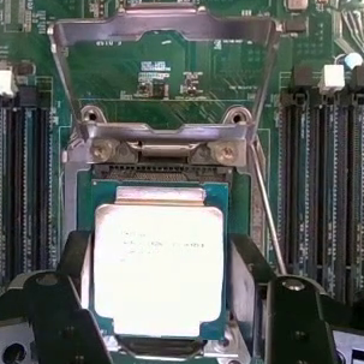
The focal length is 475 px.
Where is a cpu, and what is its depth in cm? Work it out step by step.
Location: (160, 263)
Endpoints: (158, 335), (160, 205)
Apparent span = √((160 − 158)² + (335 − 205)²) = 130 px
True span ≈ 3.9 cm
Distance = focal length × true span / apparent span = 475 × 3.9 / 130 = 14.2 cm
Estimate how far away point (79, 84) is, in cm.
18.5
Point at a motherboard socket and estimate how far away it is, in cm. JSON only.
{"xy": [160, 159], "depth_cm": 17.7}
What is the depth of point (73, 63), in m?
0.186
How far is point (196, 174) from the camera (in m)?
0.174
